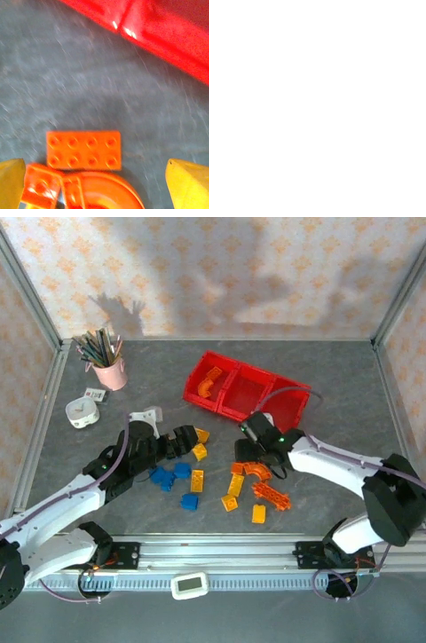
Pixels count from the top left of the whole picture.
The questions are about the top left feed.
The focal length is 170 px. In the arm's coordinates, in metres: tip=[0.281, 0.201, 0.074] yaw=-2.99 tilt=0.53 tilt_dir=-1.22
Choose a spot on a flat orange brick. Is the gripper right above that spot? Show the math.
Flat orange brick: at (83, 150)
Where the gripper would land: (102, 149)
Offset right in the picture ≈ -0.016 m
Offset up in the picture ≈ -0.002 m
Picture right, in the arm's axes = (cos(yaw), sin(yaw)) = (cos(-2.99), sin(-2.99)) = (-0.989, -0.151)
Picture up, in the arm's axes = (-sin(yaw), cos(yaw)) = (0.151, -0.989)
Move = offset right · picture right + offset up · picture up = -0.016 · (-0.989, -0.151) + (-0.002) · (0.151, -0.989) = (0.016, 0.004) m
Target = tip + move = (0.281, 0.201) + (0.016, 0.004) = (0.297, 0.205) m
Distance to move = √(0.016² + 0.004²) = 0.016 m
Lined up (within 0.02 m)? 0.016 < 0.02, so yes
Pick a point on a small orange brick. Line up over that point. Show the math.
Small orange brick: at (42, 187)
Where the gripper would land: (102, 149)
Offset right in the picture ≈ -0.053 m
Offset up in the picture ≈ -0.033 m
Picture right, in the arm's axes = (cos(yaw), sin(yaw)) = (cos(-2.99), sin(-2.99)) = (-0.989, -0.151)
Picture up, in the arm's axes = (-sin(yaw), cos(yaw)) = (0.151, -0.989)
Move = offset right · picture right + offset up · picture up = -0.053 · (-0.989, -0.151) + (-0.033) · (0.151, -0.989) = (0.047, 0.041) m
Target = tip + move = (0.281, 0.201) + (0.047, 0.041) = (0.328, 0.242) m
Distance to move = √(0.047² + 0.041²) = 0.062 m
Already lined up (within 0.02 m)? 0.062 ≥ 0.02, so no
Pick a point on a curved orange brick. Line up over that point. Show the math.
Curved orange brick: at (104, 191)
Where the gripper would land: (102, 149)
Offset right in the picture ≈ 0.001 m
Offset up in the picture ≈ -0.035 m
Picture right, in the arm's axes = (cos(yaw), sin(yaw)) = (cos(-2.99), sin(-2.99)) = (-0.989, -0.151)
Picture up, in the arm's axes = (-sin(yaw), cos(yaw)) = (0.151, -0.989)
Move = offset right · picture right + offset up · picture up = 0.001 · (-0.989, -0.151) + (-0.035) · (0.151, -0.989) = (-0.006, 0.034) m
Target = tip + move = (0.281, 0.201) + (-0.006, 0.034) = (0.275, 0.235) m
Distance to move = √((-0.006)² + 0.034²) = 0.035 m
Already lined up (within 0.02 m)? 0.035 ≥ 0.02, so no
